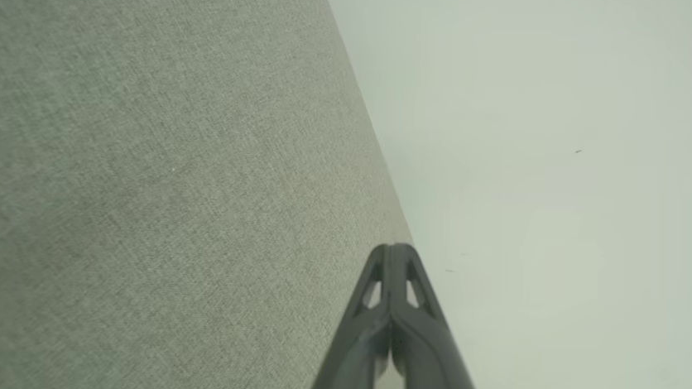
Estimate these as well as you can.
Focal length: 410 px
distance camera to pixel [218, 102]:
18.5 cm
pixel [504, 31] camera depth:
51.7 cm
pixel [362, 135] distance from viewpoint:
33.1 cm
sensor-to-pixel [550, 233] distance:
63.0 cm
